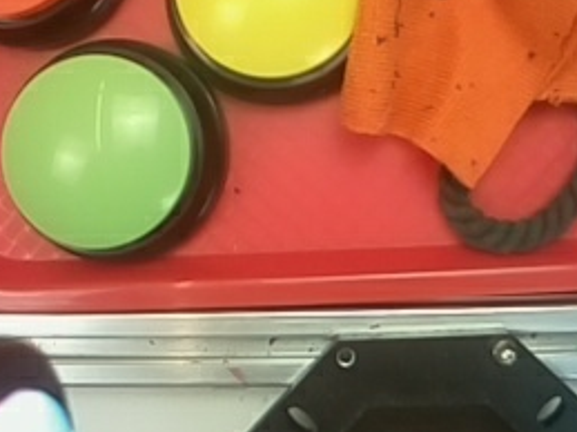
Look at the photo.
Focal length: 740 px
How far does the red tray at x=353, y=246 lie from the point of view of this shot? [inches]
~11.5 in
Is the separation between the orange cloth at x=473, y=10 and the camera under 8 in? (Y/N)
N
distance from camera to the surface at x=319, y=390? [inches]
~11.2 in
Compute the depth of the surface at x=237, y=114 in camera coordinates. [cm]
~29.2 cm
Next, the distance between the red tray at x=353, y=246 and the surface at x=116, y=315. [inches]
~3.8 in
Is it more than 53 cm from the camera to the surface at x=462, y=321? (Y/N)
N
